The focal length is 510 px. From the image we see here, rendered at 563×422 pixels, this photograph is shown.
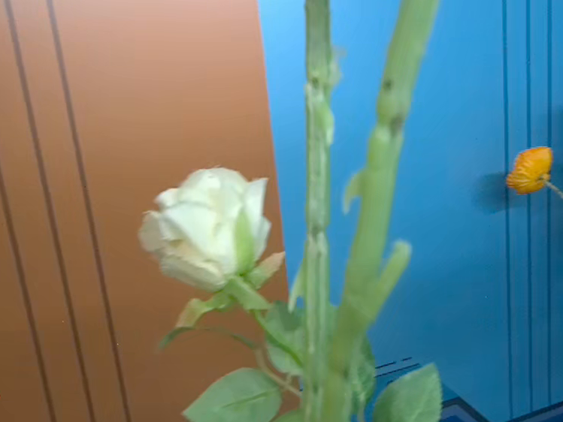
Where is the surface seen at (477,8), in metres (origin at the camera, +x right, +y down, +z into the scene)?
(0.246, -0.236, 0.622)

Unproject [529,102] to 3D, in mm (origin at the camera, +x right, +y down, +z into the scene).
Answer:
(336, -137, 666)

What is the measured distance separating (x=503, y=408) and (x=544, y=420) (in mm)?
78

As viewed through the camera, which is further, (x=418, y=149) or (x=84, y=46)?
(x=418, y=149)

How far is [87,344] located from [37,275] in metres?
0.09

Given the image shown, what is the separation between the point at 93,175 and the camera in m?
0.53

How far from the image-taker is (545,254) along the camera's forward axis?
0.71 m

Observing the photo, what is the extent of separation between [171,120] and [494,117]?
41.5cm

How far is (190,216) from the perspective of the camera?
25.9 cm

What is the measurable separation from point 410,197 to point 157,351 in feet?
1.15

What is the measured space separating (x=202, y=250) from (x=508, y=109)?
1.784 feet

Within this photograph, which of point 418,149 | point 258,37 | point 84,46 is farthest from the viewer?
point 418,149

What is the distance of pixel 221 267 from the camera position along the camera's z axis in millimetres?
268

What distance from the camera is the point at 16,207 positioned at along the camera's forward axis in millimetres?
513

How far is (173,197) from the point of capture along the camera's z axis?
10.35 inches

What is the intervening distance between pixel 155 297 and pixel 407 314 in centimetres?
32.5

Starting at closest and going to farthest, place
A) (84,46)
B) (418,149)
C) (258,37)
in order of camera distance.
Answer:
(84,46), (258,37), (418,149)

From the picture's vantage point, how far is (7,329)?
528mm

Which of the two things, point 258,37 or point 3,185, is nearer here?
point 3,185

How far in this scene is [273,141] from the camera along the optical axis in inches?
22.62

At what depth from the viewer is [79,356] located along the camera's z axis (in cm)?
55.4

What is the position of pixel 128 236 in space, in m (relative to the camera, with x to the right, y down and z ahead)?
(-0.162, 0.026, 0.546)
